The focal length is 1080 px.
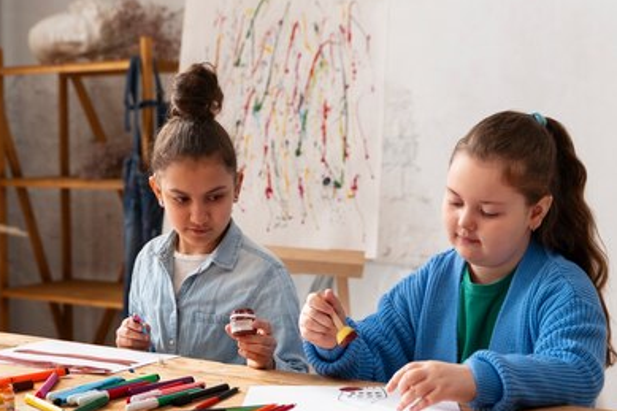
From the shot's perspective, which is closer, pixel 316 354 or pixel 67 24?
pixel 316 354

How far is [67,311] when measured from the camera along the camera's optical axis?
13.4 ft

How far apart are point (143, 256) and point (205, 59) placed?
4.15ft

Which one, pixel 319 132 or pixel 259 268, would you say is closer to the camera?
pixel 259 268

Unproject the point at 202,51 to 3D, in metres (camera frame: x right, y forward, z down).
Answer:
(-0.33, 3.30, -0.47)

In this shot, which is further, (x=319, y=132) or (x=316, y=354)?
(x=319, y=132)

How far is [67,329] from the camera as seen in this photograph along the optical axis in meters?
4.06

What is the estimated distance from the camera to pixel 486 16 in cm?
317

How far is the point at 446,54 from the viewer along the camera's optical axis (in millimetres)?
3229

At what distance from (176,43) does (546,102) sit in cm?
127

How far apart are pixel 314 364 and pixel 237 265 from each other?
0.44 m

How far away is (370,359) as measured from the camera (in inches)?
67.3

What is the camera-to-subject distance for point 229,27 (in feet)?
10.7

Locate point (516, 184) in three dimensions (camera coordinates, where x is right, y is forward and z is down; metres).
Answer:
(0.31, 1.63, -0.03)

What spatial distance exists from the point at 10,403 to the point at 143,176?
6.74ft

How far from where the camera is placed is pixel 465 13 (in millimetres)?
3200

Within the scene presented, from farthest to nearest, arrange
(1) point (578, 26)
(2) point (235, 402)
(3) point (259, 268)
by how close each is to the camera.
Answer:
1. (1) point (578, 26)
2. (3) point (259, 268)
3. (2) point (235, 402)

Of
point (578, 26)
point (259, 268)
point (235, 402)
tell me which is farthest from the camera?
point (578, 26)

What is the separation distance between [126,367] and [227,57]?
178 cm

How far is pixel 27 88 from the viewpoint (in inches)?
162

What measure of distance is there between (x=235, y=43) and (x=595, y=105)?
3.50 feet

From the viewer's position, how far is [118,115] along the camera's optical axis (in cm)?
389

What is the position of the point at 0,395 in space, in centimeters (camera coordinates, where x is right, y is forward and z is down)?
(-39, 133, 24)
